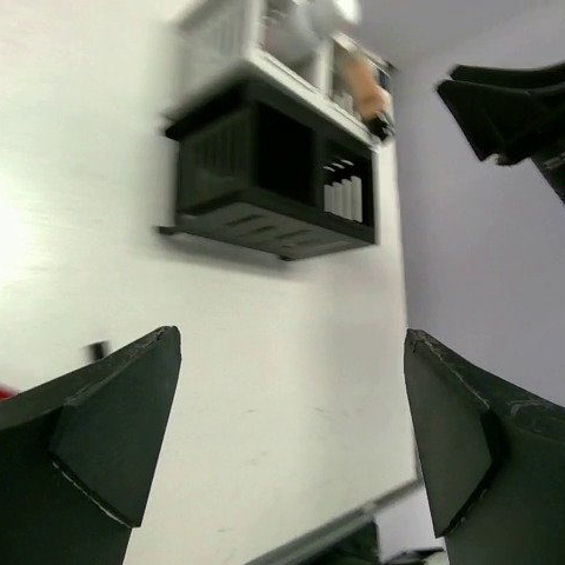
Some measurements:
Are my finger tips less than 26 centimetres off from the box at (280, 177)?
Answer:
no
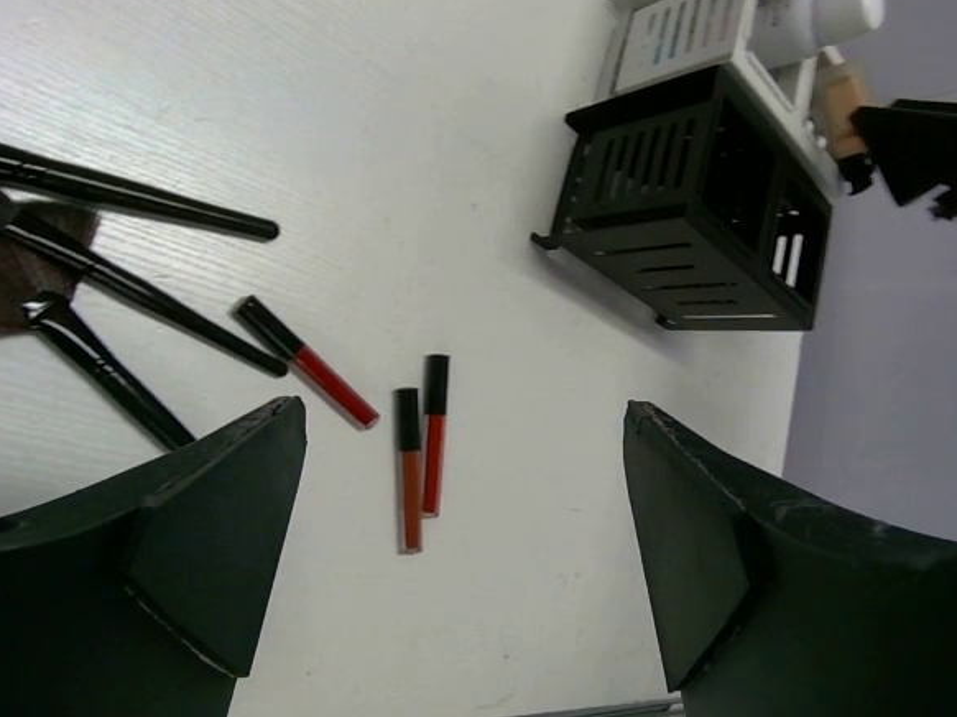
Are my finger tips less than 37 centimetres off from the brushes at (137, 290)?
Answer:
yes
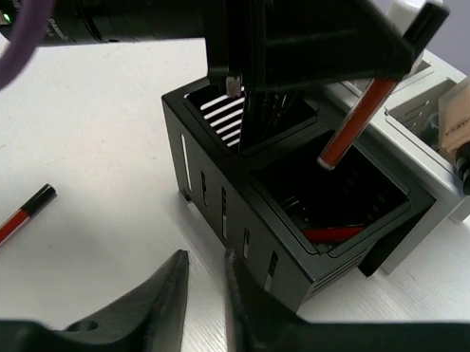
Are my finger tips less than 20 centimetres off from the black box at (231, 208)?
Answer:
yes
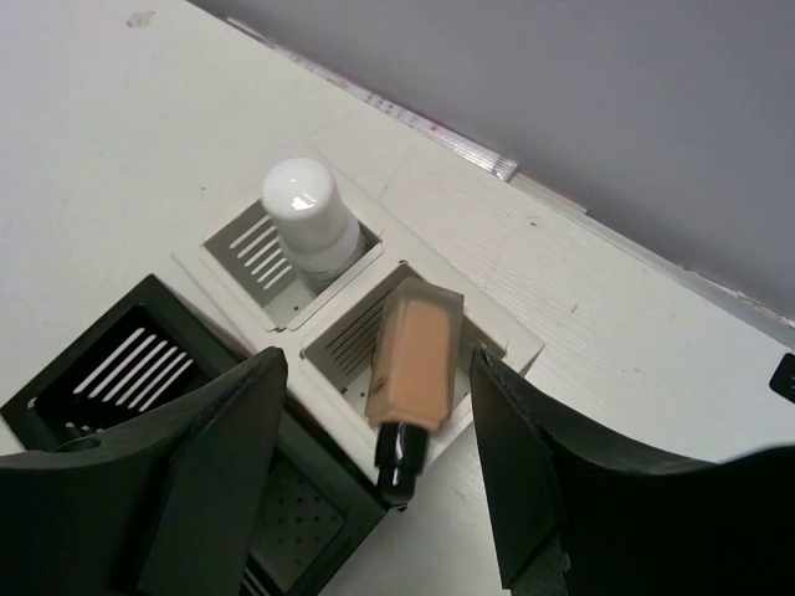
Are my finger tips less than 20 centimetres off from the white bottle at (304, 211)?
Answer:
yes
